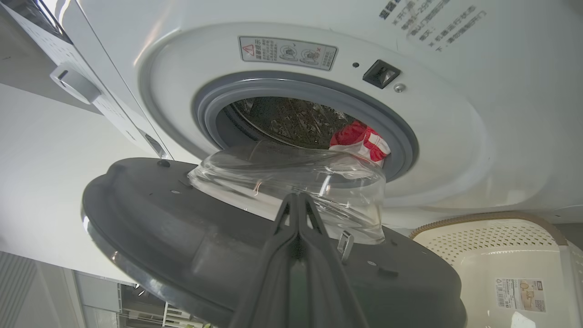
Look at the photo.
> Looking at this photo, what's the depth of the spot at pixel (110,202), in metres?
0.160 metres
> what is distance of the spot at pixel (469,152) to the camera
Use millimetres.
249 millimetres
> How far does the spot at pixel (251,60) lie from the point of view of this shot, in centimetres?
19.7 centimetres
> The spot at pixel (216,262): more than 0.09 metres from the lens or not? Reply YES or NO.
YES
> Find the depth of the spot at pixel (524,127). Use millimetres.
169 millimetres
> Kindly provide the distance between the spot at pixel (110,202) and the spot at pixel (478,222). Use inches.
21.0 inches
